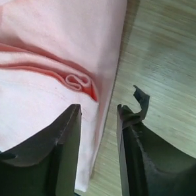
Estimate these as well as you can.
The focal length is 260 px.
How much distance lies between the cross ridge at (22, 59) and the spot at pixel (178, 7), point to point?
The distance is about 10.2 centimetres.
Please report the distance between the lens and the cross ridge at (22, 59).
Approximately 16.8 centimetres.
The spot at pixel (18, 132) is how far from the camera?
About 28.7 centimetres from the camera.
What depth does the camera see the spot at pixel (57, 130) at?
It's 10.1 centimetres away.
Would you say the spot at pixel (72, 169) or the spot at pixel (140, 26) is farther from the camera?
Probably the spot at pixel (140, 26).
If I'm looking through this camera, how far away is the spot at pixel (178, 7)?
11.8 centimetres, roughly.
what depth is the spot at pixel (150, 16) at
12.9 centimetres or so.
